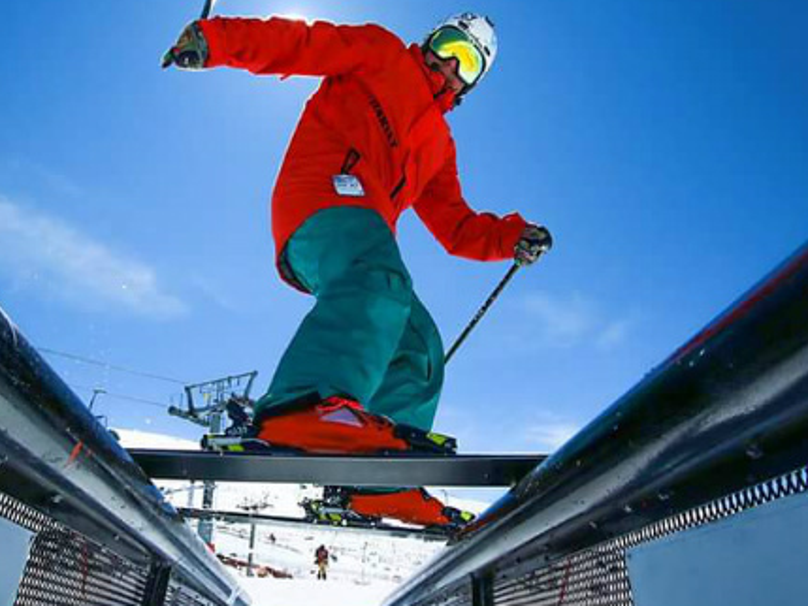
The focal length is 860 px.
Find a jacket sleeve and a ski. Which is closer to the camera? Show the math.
Jacket sleeve: at (294, 46), depth ≈ 228.0 cm
Ski: at (332, 467), depth ≈ 138.8 cm
Depths: 138.8 < 228.0
Closer: ski
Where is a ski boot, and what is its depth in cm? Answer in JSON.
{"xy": [345, 431], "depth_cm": 153.1}
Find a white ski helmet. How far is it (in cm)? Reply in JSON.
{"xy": [475, 36], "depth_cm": 268.1}
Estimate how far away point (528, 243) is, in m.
2.734
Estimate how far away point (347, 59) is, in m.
2.355
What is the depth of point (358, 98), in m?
2.301
